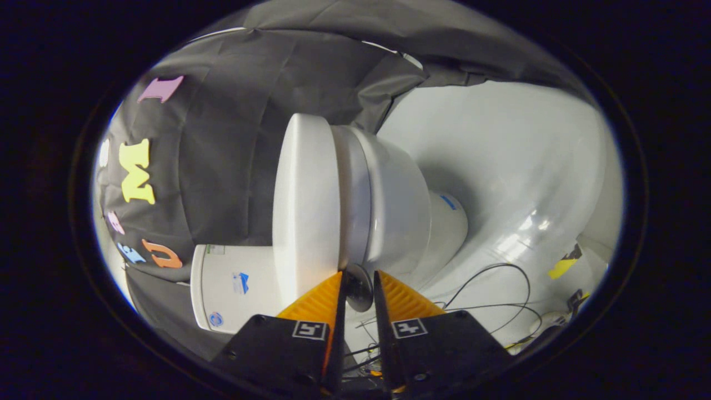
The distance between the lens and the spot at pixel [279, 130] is 0.767 m.
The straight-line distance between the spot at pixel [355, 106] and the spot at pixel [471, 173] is 0.733 m.
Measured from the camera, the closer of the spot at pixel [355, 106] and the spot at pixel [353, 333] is the spot at pixel [353, 333].
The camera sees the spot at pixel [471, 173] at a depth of 0.457 m.
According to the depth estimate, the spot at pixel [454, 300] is 0.379 m from the camera.
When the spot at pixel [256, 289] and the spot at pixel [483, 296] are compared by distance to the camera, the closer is the spot at pixel [483, 296].
